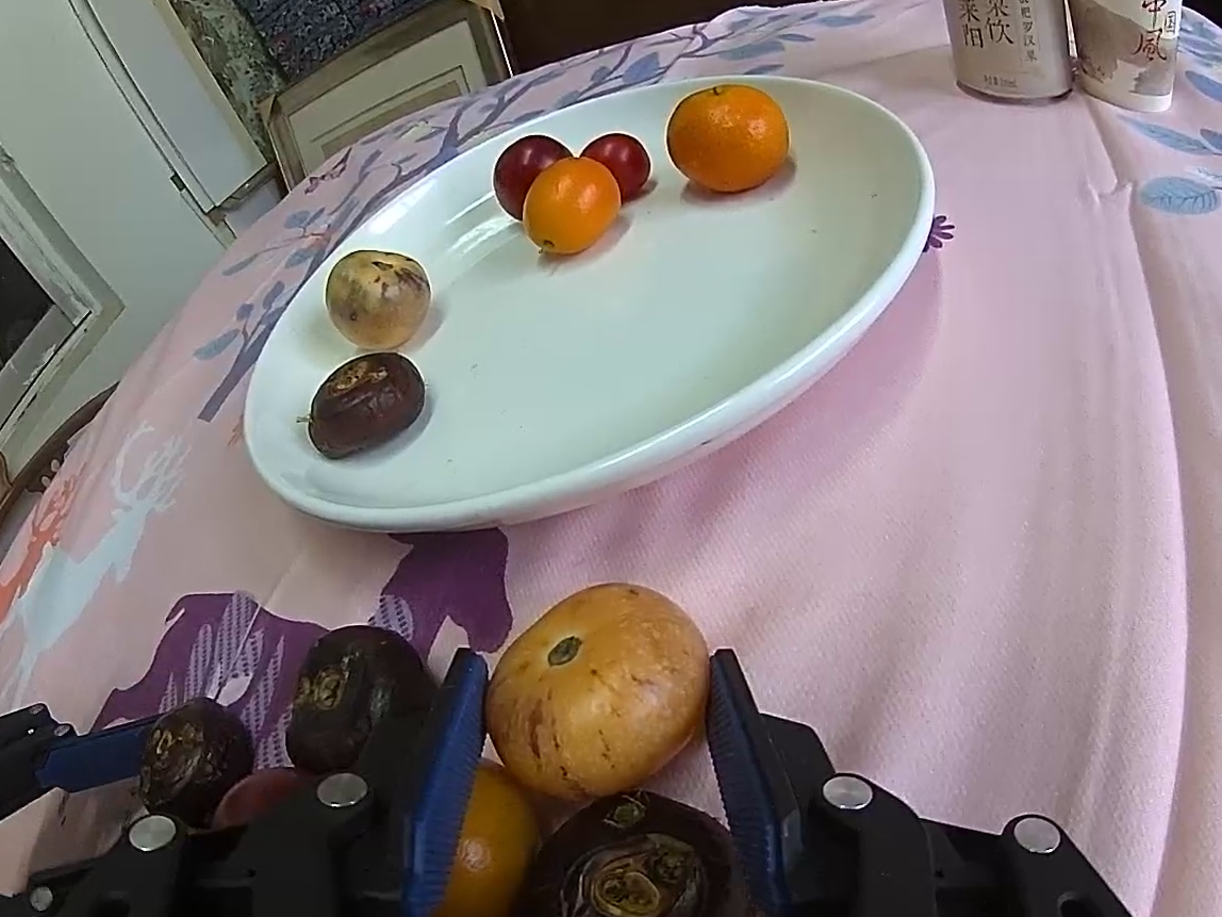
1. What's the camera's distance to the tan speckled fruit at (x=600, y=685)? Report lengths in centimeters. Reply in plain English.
Relative to the camera, the tan speckled fruit at (x=600, y=685) sits at a depth of 10.5 cm.
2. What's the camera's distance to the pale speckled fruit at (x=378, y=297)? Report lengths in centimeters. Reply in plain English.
Relative to the camera, the pale speckled fruit at (x=378, y=297) sits at a depth of 22.8 cm.
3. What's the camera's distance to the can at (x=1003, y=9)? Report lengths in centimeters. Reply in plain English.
Relative to the camera, the can at (x=1003, y=9) sits at a depth of 18.8 cm.
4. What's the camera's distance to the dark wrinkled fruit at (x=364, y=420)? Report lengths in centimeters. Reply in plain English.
Relative to the camera, the dark wrinkled fruit at (x=364, y=420) sits at a depth of 19.6 cm.
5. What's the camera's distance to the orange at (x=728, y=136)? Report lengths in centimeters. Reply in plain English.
Relative to the camera, the orange at (x=728, y=136) sits at a depth of 20.8 cm.
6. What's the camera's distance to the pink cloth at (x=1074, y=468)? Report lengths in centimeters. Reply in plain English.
Relative to the camera, the pink cloth at (x=1074, y=468) sits at a depth of 12.2 cm.
